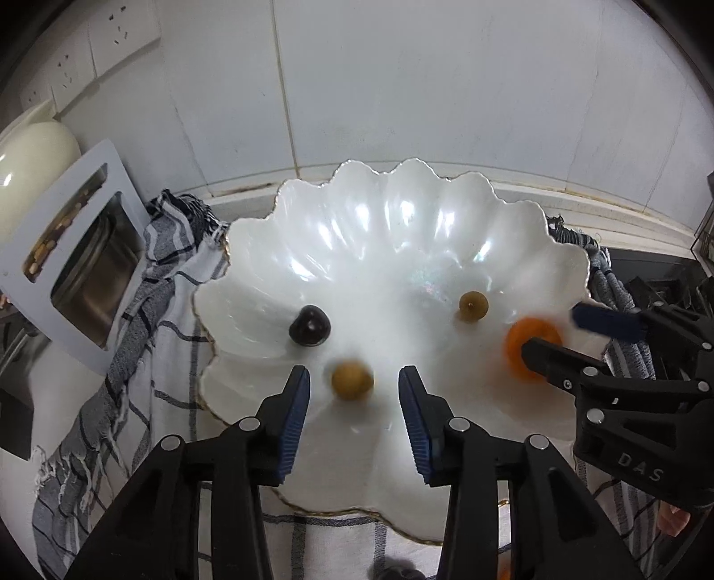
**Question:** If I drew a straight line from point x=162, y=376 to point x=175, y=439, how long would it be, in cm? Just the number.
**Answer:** 15.5

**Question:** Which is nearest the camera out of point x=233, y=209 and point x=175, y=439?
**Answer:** point x=175, y=439

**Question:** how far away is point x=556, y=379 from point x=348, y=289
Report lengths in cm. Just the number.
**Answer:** 16.5

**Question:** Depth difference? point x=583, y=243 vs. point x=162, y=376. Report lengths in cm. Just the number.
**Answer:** 3.0

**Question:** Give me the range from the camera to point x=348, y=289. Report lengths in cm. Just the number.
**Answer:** 22.3

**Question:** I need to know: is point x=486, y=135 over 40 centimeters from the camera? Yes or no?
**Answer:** no

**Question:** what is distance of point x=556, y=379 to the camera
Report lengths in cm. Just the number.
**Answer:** 10.3

